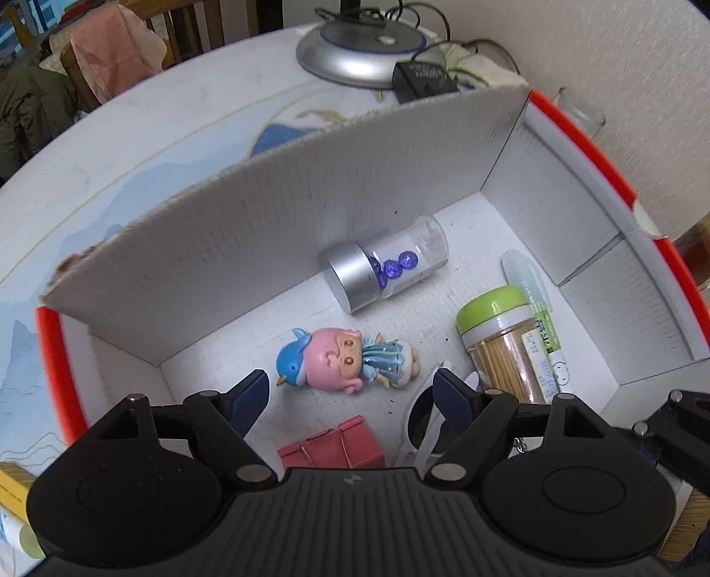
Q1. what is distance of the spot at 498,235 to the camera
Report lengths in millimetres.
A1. 234 millimetres or so.

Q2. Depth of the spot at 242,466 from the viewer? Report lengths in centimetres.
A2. Approximately 6.2 centimetres.

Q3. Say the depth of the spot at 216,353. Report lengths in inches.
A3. Approximately 7.4 inches.

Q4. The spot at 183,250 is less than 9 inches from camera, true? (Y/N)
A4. Y

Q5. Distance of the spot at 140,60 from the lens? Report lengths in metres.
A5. It's about 0.577 metres away.

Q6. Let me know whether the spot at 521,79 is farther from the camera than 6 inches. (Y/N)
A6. Y

